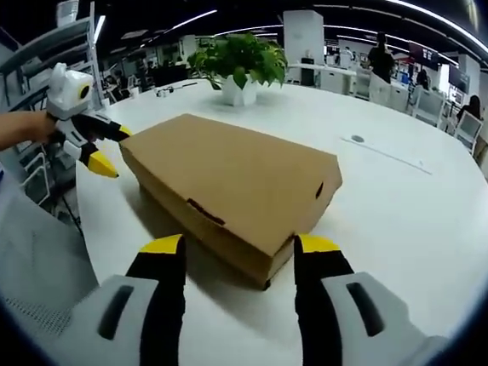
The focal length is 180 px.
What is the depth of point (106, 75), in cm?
440.4
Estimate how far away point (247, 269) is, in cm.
12.2
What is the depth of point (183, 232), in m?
0.223
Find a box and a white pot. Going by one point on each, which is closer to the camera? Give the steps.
Box: pixel (246, 189), depth ≈ 14.8 cm
White pot: pixel (236, 97), depth ≈ 66.1 cm
Comparison: 14.8 < 66.1
Answer: box
